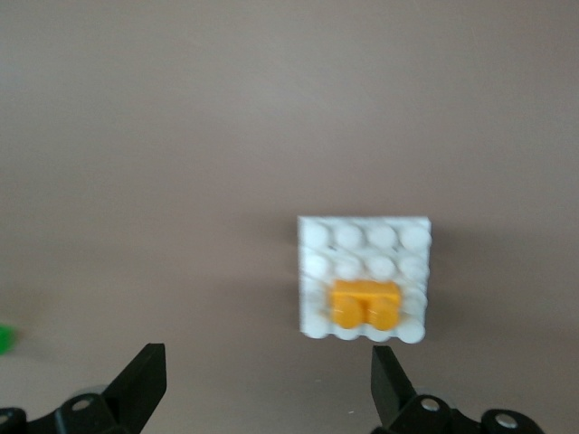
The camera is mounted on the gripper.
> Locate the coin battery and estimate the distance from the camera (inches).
I can't spot any coin battery.
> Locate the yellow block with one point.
(x=364, y=304)
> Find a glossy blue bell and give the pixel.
I don't see the glossy blue bell anywhere in the frame.
